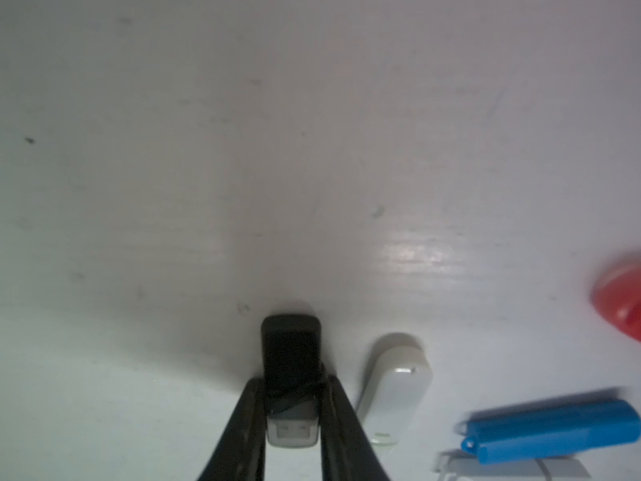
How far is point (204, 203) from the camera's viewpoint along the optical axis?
63 mm

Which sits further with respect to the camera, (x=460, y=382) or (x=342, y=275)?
(x=460, y=382)

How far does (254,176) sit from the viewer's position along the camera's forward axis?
60mm

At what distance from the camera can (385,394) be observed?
3.51 inches

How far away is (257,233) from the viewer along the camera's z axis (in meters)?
0.067

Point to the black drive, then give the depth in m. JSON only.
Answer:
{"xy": [291, 350], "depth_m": 0.079}

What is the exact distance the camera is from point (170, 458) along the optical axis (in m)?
0.115

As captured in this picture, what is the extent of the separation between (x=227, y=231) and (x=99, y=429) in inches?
4.23

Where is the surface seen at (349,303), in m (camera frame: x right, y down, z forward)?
(0.008, 0.017, 0.079)

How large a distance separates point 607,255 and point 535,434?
0.221ft

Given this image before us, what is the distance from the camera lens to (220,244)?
2.68 inches

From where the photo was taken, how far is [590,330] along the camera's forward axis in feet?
0.284

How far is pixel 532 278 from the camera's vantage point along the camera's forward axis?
7.6 cm

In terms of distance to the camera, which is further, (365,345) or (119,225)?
(365,345)

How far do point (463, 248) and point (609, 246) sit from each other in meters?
0.035

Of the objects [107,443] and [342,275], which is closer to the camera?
[342,275]

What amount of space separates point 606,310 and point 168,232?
0.381 feet

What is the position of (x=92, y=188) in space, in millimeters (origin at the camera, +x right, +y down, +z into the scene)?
(-54, -11, 59)
